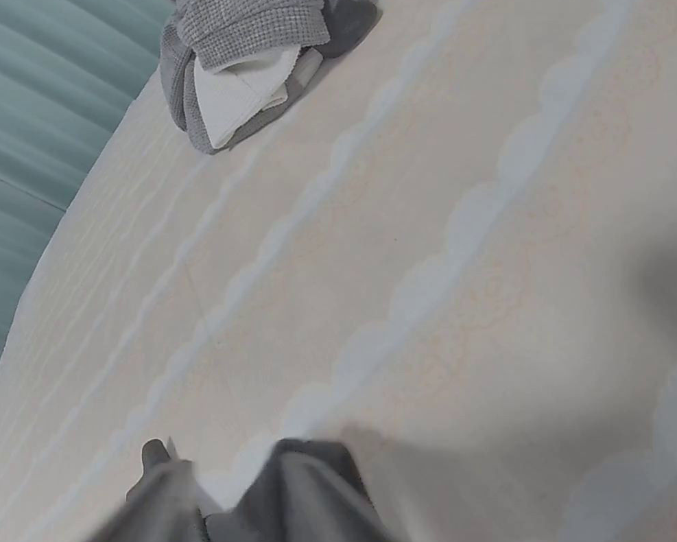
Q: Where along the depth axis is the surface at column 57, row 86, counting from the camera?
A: About 0.984 m
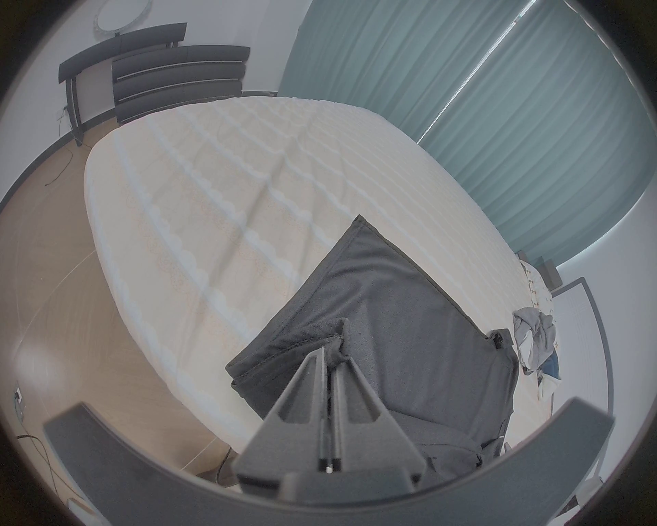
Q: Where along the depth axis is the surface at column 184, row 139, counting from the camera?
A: About 0.223 m
